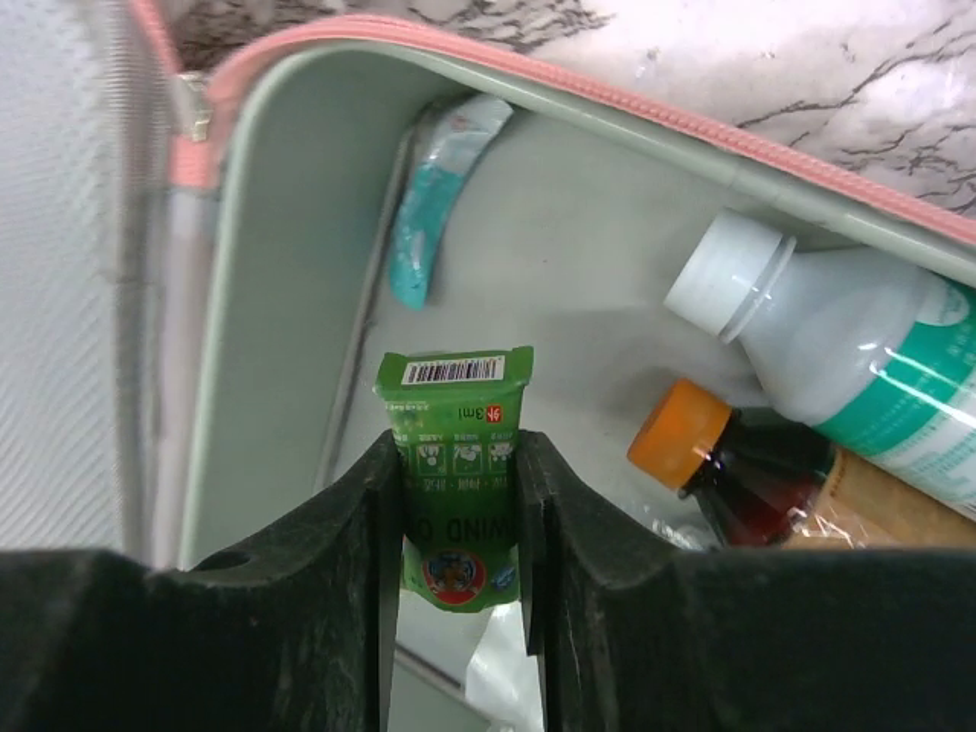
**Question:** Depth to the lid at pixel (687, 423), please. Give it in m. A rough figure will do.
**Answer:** In camera coordinates, the lid at pixel (687, 423) has a depth of 0.16m.

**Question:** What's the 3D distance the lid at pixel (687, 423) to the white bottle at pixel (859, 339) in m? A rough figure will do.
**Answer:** Taking depth into account, the lid at pixel (687, 423) and the white bottle at pixel (859, 339) are 0.05m apart.

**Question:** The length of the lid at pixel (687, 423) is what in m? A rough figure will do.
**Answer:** The object referred to as the lid at pixel (687, 423) is roughly 0.03m long.

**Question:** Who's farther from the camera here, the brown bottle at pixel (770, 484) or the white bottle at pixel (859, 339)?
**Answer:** Of the brown bottle at pixel (770, 484) and the white bottle at pixel (859, 339), the camera is farther from the brown bottle.

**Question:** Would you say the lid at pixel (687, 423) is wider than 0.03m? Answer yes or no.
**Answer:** No.

